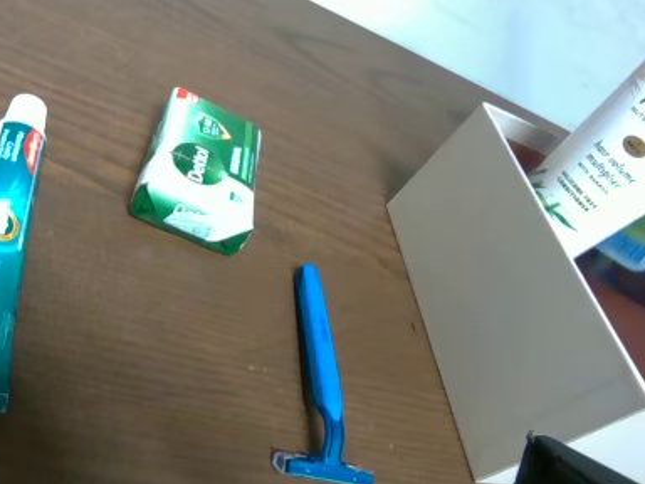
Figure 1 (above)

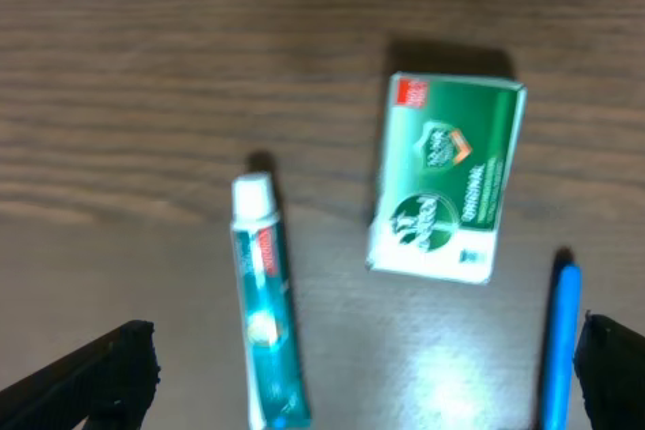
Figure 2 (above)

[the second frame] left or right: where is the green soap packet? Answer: right
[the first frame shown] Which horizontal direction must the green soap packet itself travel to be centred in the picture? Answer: right
